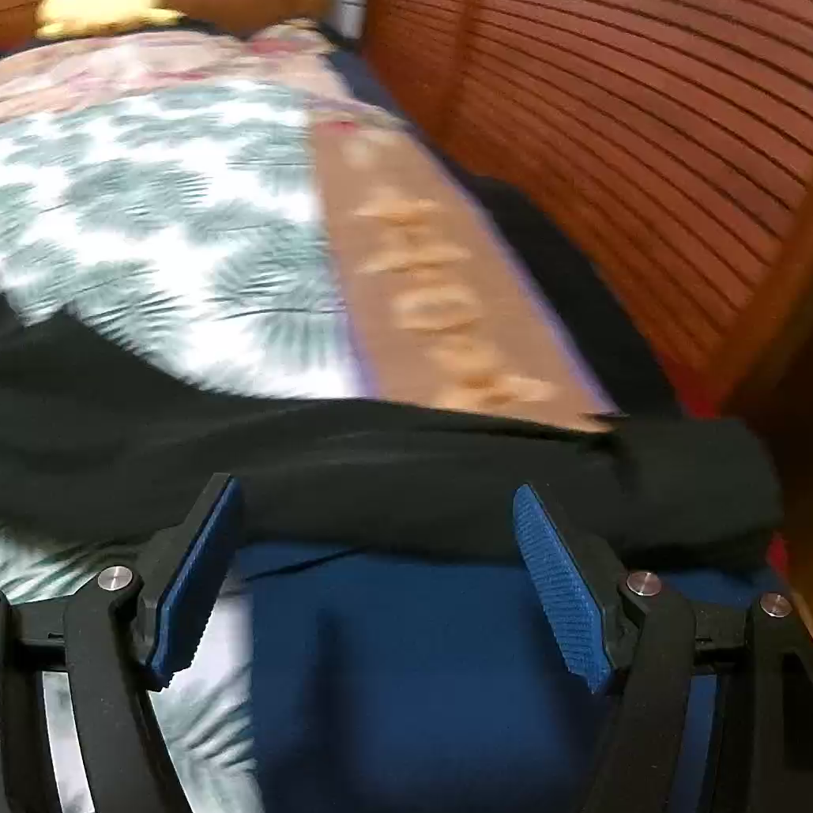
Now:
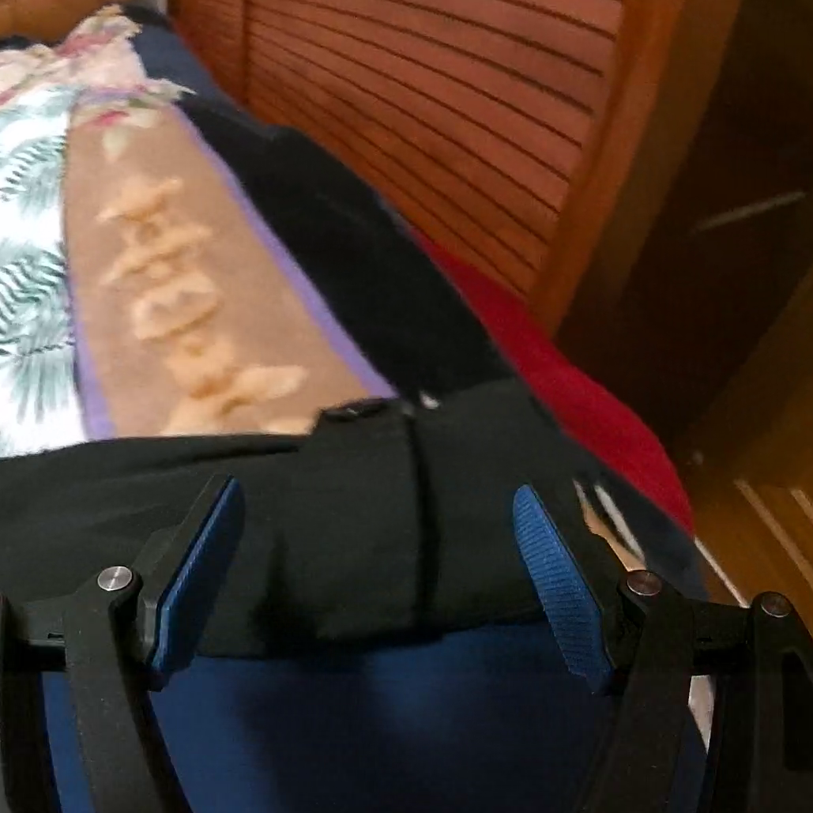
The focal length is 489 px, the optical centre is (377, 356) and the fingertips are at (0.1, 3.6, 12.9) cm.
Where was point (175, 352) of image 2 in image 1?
[441, 345]
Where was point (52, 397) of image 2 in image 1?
[318, 354]
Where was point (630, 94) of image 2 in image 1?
out of view
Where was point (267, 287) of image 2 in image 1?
[524, 314]
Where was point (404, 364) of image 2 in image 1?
[632, 401]
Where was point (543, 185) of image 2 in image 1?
[729, 285]
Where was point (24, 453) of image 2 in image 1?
[283, 395]
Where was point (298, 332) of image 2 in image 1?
[552, 355]
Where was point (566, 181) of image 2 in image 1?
[748, 286]
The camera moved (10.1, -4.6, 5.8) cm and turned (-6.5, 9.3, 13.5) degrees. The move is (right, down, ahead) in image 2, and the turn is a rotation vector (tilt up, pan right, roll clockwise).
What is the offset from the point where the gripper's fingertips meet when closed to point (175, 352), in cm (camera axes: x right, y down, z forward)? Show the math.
Match in image 1: (441, 345)
Lens distortion: too large to triangulate
Depth ≈ 26.4 cm
Right of the camera ≈ -11.7 cm
Down from the camera ≈ -0.2 cm
From the fingertips = (right, down, depth) − fingertips = (-11.7, -0.2, 26.4) − (0.1, 3.6, 12.9) = (-11.8, -3.8, 13.5) cm
Is that point where the fingertips would close? no
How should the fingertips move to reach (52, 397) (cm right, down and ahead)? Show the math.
Match in image 1: (318, 354)
Lens distortion: too large to triangulate
Depth ≈ 24.7 cm
Right of the camera ≈ -19.7 cm
Down from the camera ≈ 2.5 cm
From the fingertips = (right, down, depth) − fingertips = (-19.7, 2.5, 24.7) − (0.1, 3.6, 12.9) = (-19.8, -1.1, 11.8) cm
Is that point where the fingertips would close? no
